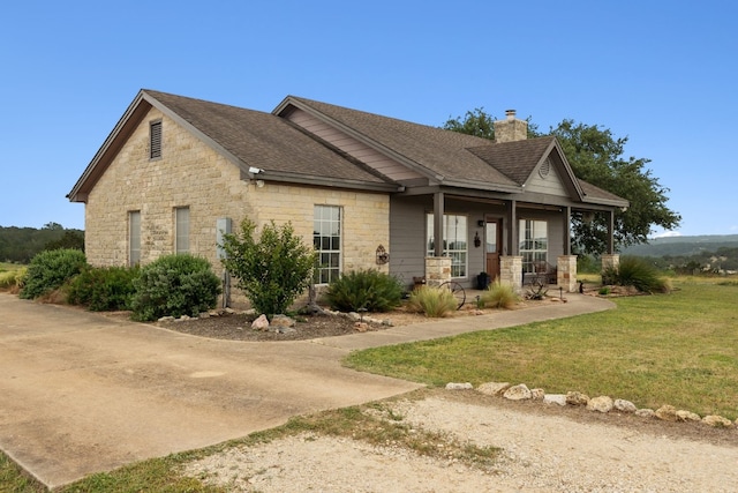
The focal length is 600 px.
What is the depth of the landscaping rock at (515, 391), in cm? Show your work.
Edges: (502, 395), (531, 393)
True span ≈ 31.0 cm
Span in pixels = √((531 - 502)² + (395 - 393)²) = 29 px
Distance from the camera = focal length × true span / span in pixels = 600 × 31.0 / 29 = 641.4 cm
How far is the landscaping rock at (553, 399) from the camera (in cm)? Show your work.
Edges: (543, 397), (566, 400)
True span ≈ 23.7 cm
Span in pixels = √((566 - 543)² + (400 - 397)²) = 23 px
Distance from the camera = focal length × true span / span in pixels = 600 × 23.7 / 23 = 618.3 cm
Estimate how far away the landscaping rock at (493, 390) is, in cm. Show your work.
Edges: (476, 388), (508, 387)
True span ≈ 34.6 cm
Span in pixels = √((508 - 476)² + (388 - 387)²) = 32 px
Distance from the camera = focal length × true span / span in pixels = 600 × 34.6 / 32 = 648.8 cm
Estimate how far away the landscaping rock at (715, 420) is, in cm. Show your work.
Edges: (701, 419), (733, 423)
True span ≈ 29.7 cm
Span in pixels = √((733 - 701)² + (423 - 419)²) = 32 px
Distance from the camera = focal length × true span / span in pixels = 600 × 29.7 / 32 = 556.9 cm
